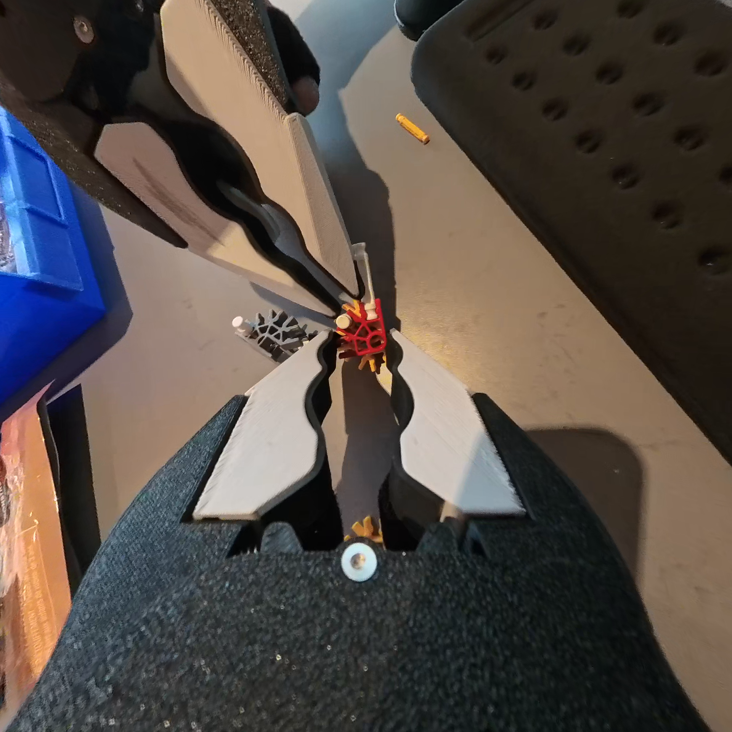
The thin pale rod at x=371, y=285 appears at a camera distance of 14 cm.
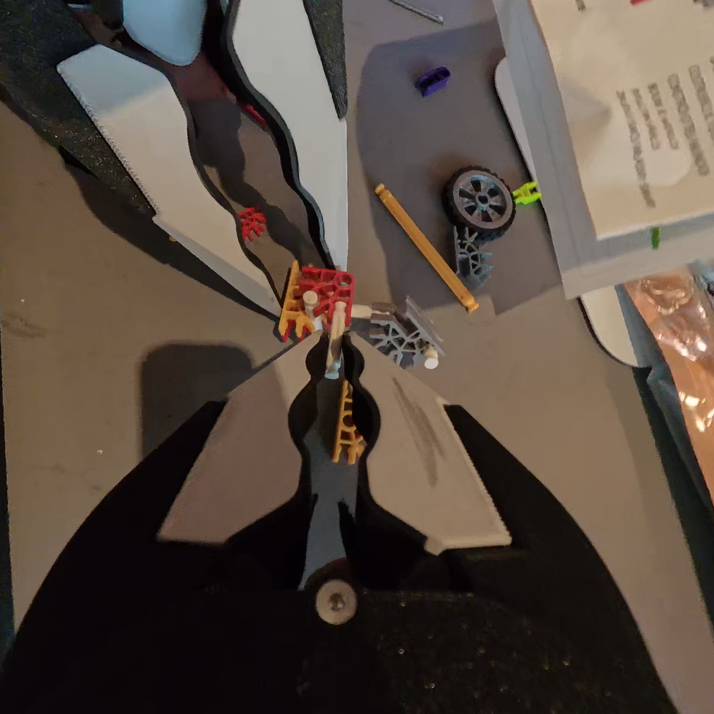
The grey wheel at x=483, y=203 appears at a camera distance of 22 cm.
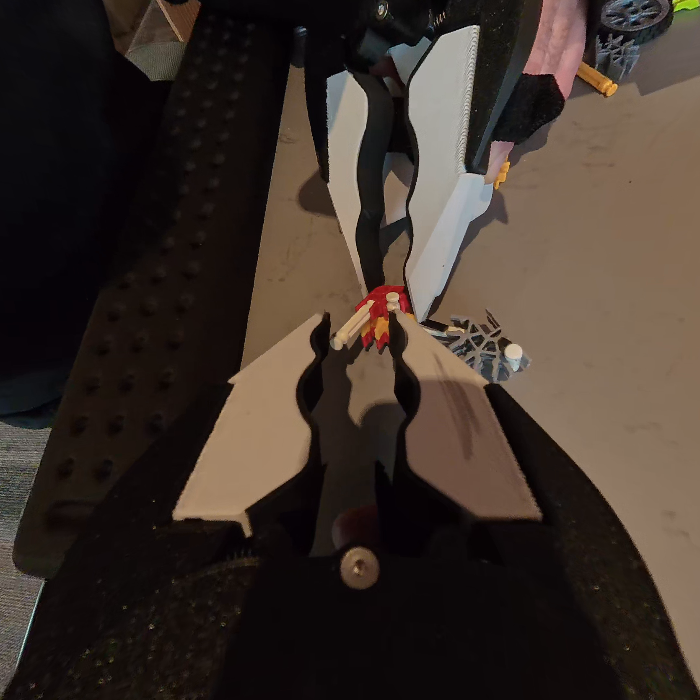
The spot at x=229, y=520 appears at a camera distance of 6 cm.
